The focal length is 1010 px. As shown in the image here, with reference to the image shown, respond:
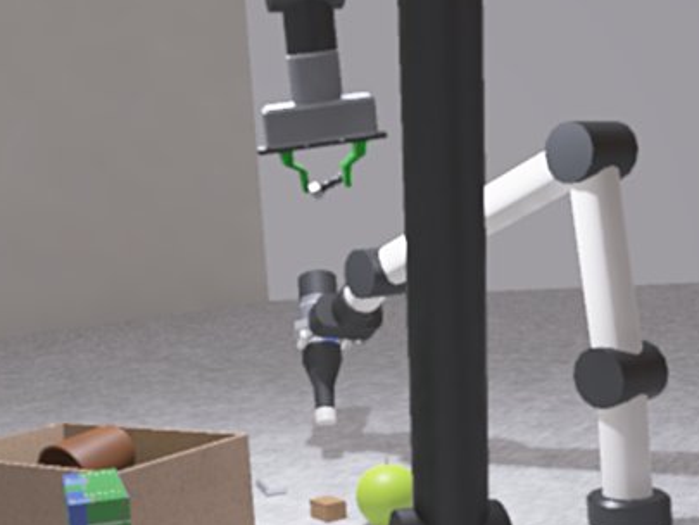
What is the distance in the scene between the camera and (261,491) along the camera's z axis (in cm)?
131.3

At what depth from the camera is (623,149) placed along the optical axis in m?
1.057

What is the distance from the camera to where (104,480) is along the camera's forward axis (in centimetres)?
64.1

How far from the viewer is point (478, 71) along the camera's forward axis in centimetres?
59.8

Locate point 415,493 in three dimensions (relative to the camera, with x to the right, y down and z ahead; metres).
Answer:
(0.042, 0.149, 0.651)

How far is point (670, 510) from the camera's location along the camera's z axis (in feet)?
3.420

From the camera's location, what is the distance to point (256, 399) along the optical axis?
2145 millimetres

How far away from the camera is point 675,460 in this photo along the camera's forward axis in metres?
1.354

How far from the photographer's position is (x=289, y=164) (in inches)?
38.67

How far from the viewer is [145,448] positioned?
1.155m
